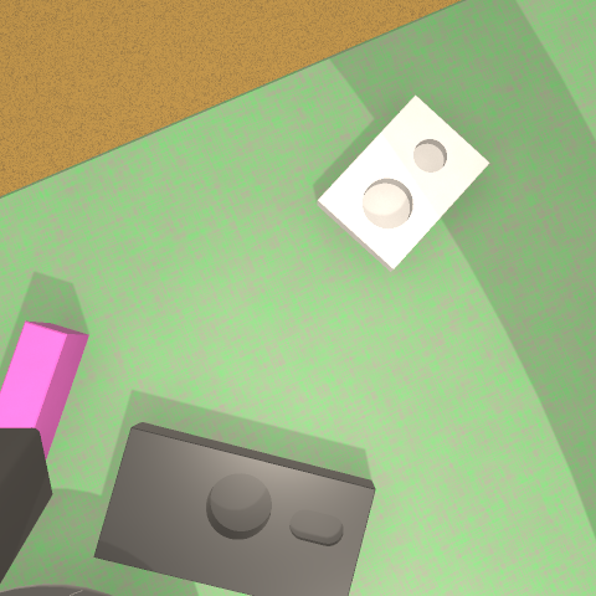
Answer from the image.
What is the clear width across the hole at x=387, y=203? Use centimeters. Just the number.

3.1

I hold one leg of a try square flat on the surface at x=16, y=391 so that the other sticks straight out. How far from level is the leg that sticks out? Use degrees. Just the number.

90

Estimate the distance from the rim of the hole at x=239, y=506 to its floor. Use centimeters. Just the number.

1.8

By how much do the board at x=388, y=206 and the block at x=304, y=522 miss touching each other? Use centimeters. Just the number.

12.7

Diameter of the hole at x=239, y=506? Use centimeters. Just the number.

3.7

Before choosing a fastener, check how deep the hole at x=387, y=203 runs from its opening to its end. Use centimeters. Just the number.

1.3

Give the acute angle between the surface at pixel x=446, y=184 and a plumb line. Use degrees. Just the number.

90

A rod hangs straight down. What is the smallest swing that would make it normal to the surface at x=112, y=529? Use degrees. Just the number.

0

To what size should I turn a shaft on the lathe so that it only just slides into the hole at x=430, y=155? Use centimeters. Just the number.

2.1

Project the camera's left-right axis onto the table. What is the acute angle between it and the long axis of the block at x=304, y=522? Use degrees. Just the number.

15

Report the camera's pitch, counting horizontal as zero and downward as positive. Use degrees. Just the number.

86

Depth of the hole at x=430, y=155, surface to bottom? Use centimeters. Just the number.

1.0

